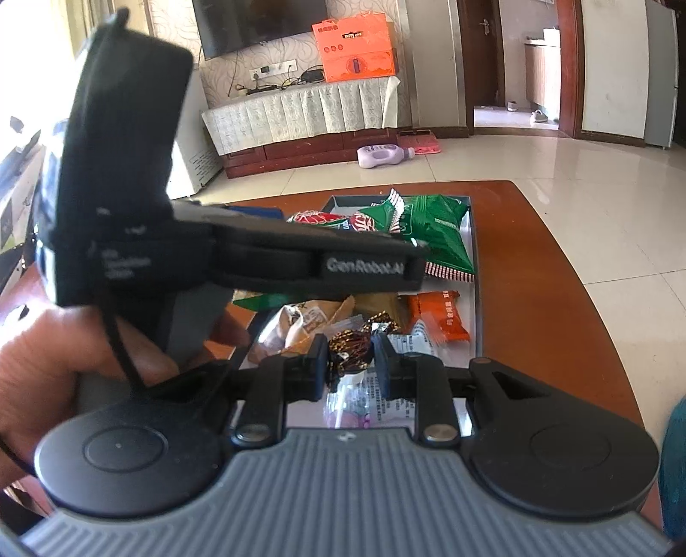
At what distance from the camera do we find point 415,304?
24.5cm

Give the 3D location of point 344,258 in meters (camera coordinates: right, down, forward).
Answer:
(-0.002, -0.002, 0.118)

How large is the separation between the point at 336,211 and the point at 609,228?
128.4cm

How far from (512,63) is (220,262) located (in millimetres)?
3769

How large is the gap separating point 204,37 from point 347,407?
251.2cm

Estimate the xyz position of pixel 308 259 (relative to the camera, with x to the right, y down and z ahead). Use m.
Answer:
(-0.015, -0.002, 0.112)

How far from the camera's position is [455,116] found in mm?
1981

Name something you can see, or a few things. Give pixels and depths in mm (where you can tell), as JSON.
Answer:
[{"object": "small candy", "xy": [348, 343]}, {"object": "orange packet", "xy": [437, 317], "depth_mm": 229}, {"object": "tray", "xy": [470, 240]}, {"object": "beige packet", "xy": [309, 321], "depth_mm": 200}]

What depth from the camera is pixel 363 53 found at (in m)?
1.46

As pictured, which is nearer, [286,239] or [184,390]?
[184,390]

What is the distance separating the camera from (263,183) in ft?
6.10

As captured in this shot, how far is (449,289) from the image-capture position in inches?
10.56

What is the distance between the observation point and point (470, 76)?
180.0 centimetres

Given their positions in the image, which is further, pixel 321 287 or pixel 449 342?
pixel 449 342

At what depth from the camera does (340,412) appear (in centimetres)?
18.4

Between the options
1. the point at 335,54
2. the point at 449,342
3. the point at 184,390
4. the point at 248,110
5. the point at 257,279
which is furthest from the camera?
the point at 248,110

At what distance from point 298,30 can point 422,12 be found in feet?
2.74

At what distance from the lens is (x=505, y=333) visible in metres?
0.24
